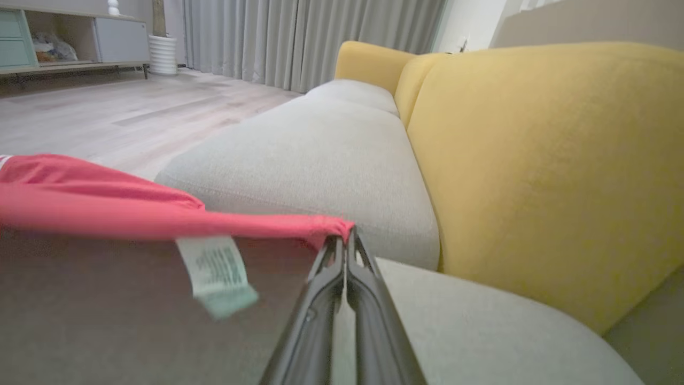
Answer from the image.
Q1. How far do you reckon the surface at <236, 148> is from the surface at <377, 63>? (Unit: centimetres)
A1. Approx. 216.9 centimeters

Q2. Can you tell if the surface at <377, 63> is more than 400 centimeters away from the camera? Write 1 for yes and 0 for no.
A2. 0

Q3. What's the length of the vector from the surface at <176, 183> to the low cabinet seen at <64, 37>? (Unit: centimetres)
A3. Approx. 260.1 centimeters

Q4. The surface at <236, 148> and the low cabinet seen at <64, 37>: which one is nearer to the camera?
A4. The surface at <236, 148>

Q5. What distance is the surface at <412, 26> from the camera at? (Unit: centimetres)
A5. Approx. 283.4 centimeters

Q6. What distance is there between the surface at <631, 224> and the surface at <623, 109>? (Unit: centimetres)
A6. Approx. 15.5 centimeters

